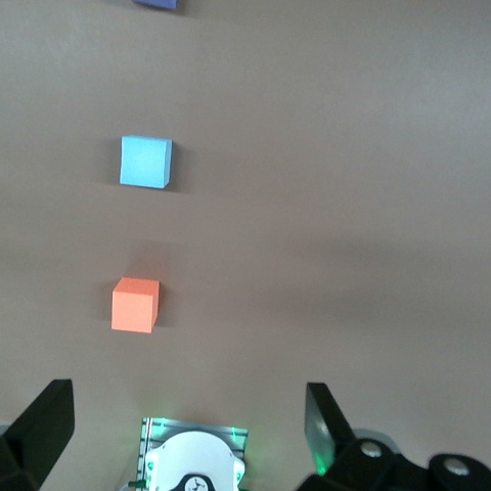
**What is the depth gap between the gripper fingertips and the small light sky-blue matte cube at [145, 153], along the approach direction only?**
37.7 centimetres

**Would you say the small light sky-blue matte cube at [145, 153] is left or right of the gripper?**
left

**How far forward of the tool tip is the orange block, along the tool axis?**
42.0 centimetres

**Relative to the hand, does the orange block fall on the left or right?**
left

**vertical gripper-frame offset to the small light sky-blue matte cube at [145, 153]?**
up: 14.0 centimetres

